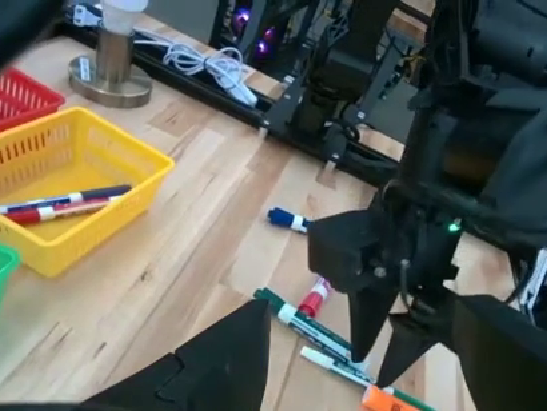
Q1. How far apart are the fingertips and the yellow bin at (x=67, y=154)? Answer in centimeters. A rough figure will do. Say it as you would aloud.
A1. forty-two centimetres

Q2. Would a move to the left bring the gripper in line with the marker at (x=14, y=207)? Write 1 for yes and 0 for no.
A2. 1

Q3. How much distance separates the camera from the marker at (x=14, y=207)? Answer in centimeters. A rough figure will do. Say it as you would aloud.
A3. thirty-five centimetres

